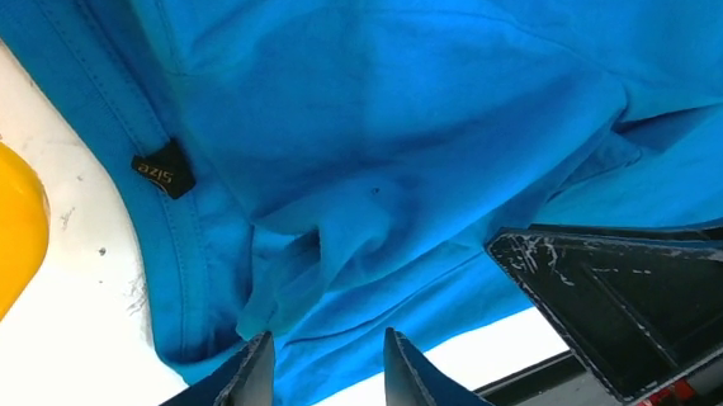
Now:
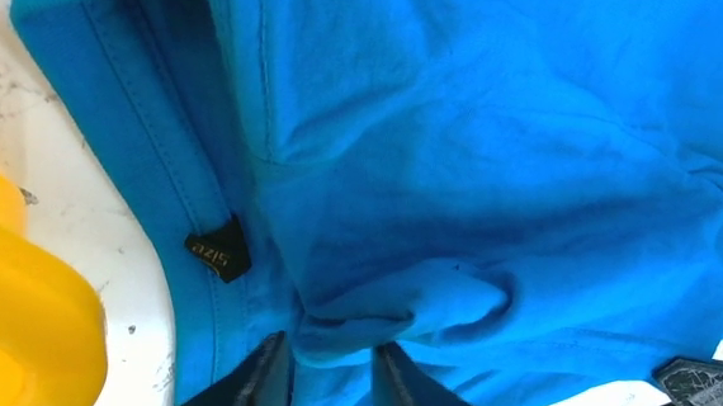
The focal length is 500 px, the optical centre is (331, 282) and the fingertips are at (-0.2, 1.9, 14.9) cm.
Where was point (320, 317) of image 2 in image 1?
[266, 230]
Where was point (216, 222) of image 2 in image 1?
[156, 144]
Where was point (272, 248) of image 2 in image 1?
[209, 165]
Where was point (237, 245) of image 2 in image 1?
[179, 164]
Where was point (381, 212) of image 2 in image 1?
[301, 125]
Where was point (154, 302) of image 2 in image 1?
[117, 225]
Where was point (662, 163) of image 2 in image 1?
[571, 58]
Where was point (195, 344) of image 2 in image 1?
[160, 262]
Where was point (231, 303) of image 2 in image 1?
[184, 220]
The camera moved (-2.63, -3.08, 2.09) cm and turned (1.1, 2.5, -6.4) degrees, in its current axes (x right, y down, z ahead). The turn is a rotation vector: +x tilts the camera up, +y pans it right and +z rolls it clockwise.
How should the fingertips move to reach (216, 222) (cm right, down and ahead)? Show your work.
Match in image 1: (156, 144)
Lens distortion: small
Without the rotation = (156, 144) rotated by (-1.1, -2.5, 6.4) degrees = (148, 132)
Parallax in y = 132 - 222 = -90 px
Pixels from centre = 132 - 282 = -150 px
Depth = (focal length * move down - pixels from centre * move ahead) / parallax = (500 * (-3.08) - (-150) * 2.09) / (-90) = (-1540 - (-313.5)) / (-90) = -1226.5 / (-90) = 13.6 cm
Right of the camera = (x - centre x) * depth / focal length = (216 - 331) * 13.6 / 500 = -3.1 cm
Down from the camera = (y - centre y) * depth / focal length = (222 - 282) * 13.6 / 500 = -1.6 cm
From the fingertips = (right, down, depth) - fingertips = (-3.1, -1.6, 13.6) - (-0.2, 1.9, 14.9) = (-2.9, -3.5, -1.3) cm
Is that point where the fingertips would close? no
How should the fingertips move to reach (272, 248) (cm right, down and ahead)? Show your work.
Match in image 1: (209, 165)
Lens distortion: small
Without the rotation = (209, 165) rotated by (-1.1, -2.5, 6.4) degrees = (200, 160)
Parallax in y = 160 - 248 = -88 px
Pixels from centre = 160 - 282 = -122 px
Depth = (focal length * move down - pixels from centre * move ahead) / parallax = (500 * (-3.08) - (-122) * 2.09) / (-88) = (-1540 - (-254.98)) / (-88) = -1285.02 / (-88) = 14.6 cm
Right of the camera = (x - centre x) * depth / focal length = (272 - 331) * 14.6 / 500 = -1.7 cm
Down from the camera = (y - centre y) * depth / focal length = (248 - 282) * 14.6 / 500 = -1.0 cm
From the fingertips = (right, down, depth) - fingertips = (-1.7, -1.0, 14.6) - (-0.2, 1.9, 14.9) = (-1.5, -2.9, -0.3) cm
Is that point where the fingertips would close? no
